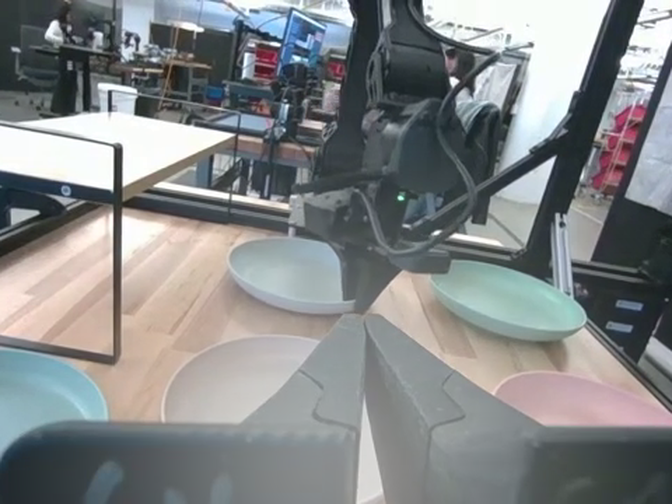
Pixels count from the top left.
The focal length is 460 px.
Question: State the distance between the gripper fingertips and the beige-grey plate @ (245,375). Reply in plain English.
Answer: I'd put it at 30.6 centimeters.

